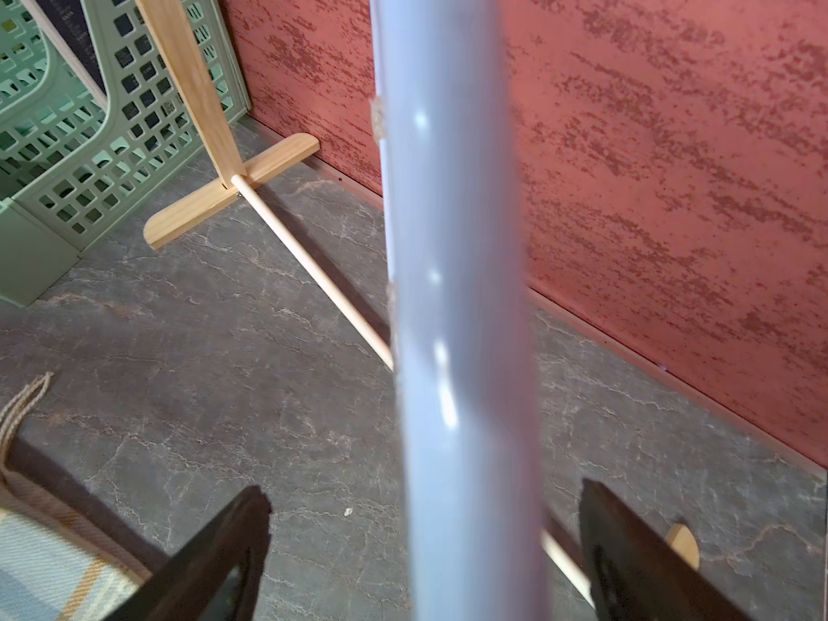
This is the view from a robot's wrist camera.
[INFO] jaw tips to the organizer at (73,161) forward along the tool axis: 11in
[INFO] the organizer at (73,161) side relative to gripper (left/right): left
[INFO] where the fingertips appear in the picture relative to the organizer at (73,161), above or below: below
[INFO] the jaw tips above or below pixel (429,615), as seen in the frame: above
